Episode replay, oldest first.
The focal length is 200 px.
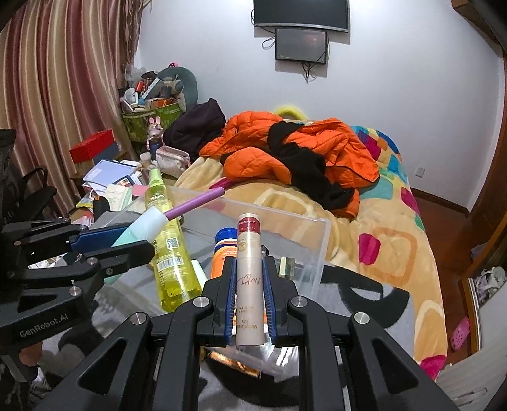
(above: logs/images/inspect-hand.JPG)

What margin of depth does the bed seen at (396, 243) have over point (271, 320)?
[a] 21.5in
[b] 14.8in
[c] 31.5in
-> [b]
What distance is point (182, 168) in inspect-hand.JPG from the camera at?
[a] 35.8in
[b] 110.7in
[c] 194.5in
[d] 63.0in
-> [a]
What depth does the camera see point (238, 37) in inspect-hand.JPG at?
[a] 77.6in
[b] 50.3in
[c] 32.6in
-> [b]
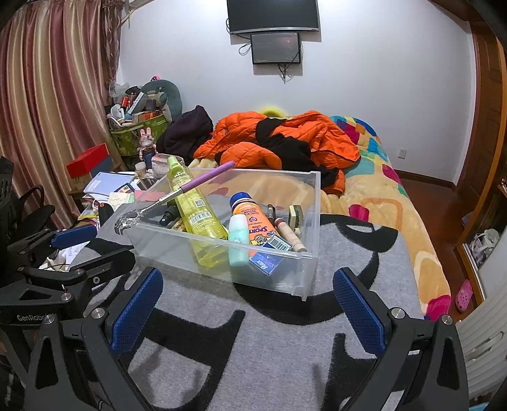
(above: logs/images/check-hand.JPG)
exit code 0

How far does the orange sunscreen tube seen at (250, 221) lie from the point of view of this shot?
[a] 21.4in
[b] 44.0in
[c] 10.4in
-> [c]
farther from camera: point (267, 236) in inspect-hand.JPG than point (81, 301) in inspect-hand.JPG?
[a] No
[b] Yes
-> [b]
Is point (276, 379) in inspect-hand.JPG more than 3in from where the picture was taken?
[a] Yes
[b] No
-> [a]
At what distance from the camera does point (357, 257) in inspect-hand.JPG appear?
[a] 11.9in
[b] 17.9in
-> [b]
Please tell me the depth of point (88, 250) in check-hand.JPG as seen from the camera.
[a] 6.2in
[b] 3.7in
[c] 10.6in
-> [c]
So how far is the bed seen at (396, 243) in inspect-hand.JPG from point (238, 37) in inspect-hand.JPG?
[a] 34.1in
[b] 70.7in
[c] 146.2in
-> [b]
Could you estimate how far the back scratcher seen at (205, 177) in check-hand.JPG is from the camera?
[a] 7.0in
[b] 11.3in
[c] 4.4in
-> [b]
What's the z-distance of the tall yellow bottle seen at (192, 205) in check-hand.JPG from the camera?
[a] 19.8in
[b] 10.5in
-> [b]
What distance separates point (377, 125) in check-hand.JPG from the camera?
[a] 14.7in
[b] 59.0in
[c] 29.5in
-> [b]
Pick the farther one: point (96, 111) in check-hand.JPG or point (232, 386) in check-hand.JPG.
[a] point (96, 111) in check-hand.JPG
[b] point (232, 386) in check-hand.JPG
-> [a]
